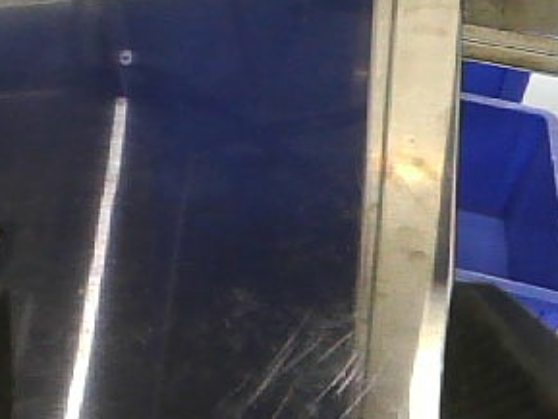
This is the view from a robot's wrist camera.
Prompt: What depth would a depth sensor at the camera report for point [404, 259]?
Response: 458 mm.

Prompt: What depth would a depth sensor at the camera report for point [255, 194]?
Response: 499 mm.

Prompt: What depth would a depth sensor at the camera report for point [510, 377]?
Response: 101 mm.

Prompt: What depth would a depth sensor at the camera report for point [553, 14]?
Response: 737 mm.

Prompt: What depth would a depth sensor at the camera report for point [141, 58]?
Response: 606 mm.

